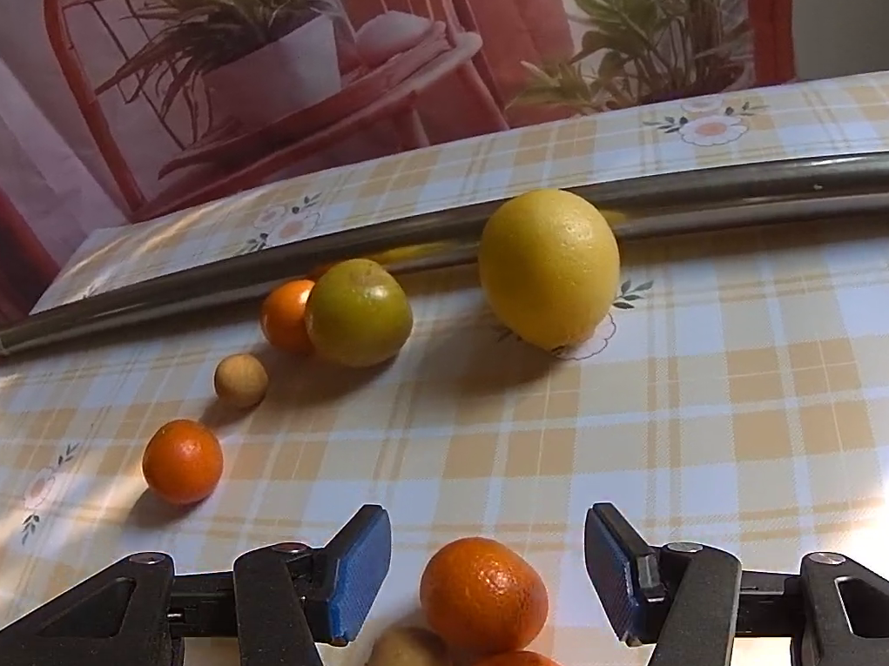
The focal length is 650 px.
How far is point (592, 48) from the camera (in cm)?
72.2
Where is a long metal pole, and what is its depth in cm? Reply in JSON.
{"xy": [639, 218], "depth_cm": 27.1}
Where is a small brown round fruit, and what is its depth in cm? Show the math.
Pixel: (243, 379)
Edge pixels: (241, 353), (241, 408)
Size in the image = 408 - 353 = 55 px
Real size ≈ 2.5 cm
Distance from the camera = focal length * real size / size in the image = 650 * 2.5 / 55 = 29.5 cm
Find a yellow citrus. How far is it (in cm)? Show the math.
Pixel: (548, 249)
Edge pixels: (525, 193), (575, 342)
Size in the image = sqrt((575 - 525)^2 + (342 - 193)^2) = 157 px
Real size ≈ 6.0 cm
Distance from the camera = focal length * real size / size in the image = 650 * 6.0 / 157 = 24.8 cm
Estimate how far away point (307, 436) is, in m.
0.275
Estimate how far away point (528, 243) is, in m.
0.235
